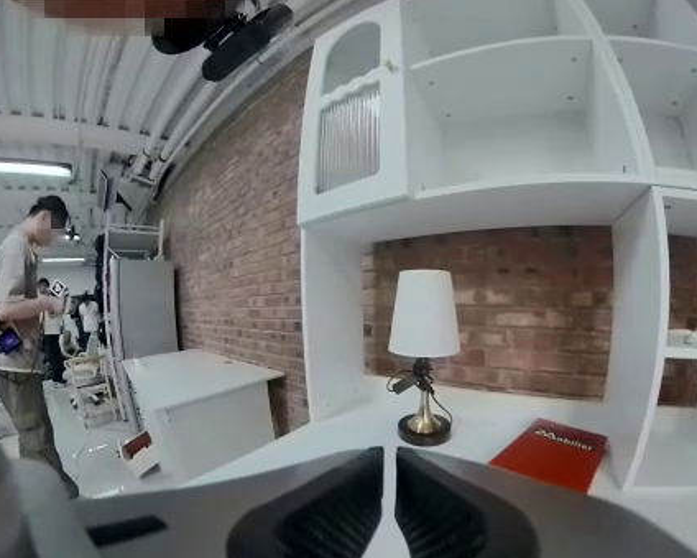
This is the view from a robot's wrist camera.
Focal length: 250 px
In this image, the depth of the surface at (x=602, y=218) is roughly 37.7 centimeters.
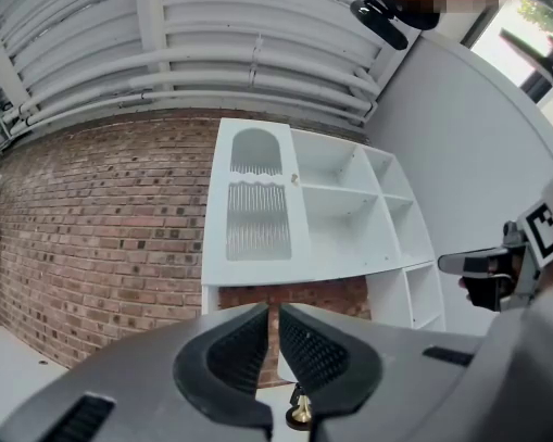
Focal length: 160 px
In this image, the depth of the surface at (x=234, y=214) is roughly 46.6 centimeters.
